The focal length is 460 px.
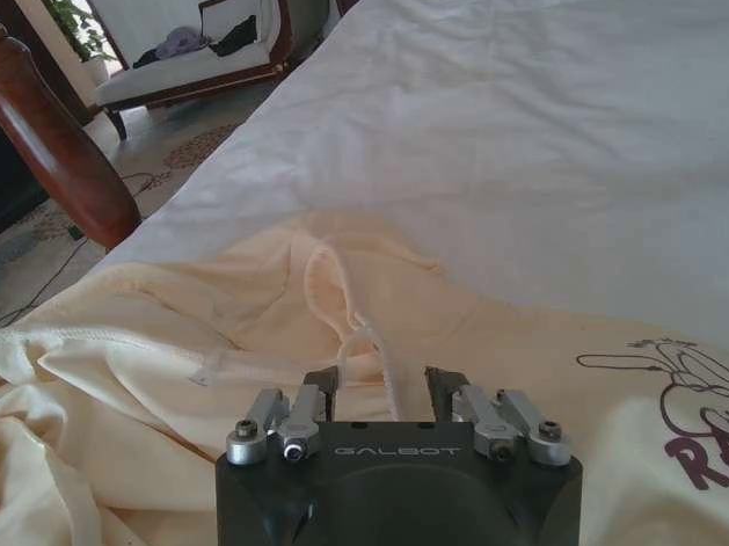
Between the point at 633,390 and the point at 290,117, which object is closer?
the point at 633,390

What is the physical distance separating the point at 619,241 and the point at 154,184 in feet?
8.72

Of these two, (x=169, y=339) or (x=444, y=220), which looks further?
(x=444, y=220)

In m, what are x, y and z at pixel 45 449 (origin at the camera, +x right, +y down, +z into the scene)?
(-0.177, 0.098, 0.246)

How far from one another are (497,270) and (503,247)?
0.03m

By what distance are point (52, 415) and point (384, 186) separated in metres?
0.34

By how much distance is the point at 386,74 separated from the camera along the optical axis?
72.7 cm

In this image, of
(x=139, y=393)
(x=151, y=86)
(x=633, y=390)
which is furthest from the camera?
(x=151, y=86)

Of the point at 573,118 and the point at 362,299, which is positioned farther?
the point at 573,118

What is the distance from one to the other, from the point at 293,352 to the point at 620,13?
694 millimetres

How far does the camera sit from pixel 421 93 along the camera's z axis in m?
0.60

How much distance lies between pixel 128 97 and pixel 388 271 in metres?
3.68

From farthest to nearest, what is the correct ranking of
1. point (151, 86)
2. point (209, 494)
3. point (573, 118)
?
point (151, 86) > point (573, 118) > point (209, 494)

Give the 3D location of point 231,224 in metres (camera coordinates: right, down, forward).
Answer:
(-0.144, -0.053, 0.488)

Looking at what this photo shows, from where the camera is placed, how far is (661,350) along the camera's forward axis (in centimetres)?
18.4

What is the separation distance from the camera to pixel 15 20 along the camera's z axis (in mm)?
3930

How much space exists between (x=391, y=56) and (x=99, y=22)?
13.364 ft

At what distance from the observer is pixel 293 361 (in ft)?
0.97

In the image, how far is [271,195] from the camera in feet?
1.69

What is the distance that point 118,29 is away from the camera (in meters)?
3.75

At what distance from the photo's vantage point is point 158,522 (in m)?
0.22

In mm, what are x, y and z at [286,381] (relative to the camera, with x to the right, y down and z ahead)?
(-45, 63, 259)

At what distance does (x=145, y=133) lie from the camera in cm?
349.7
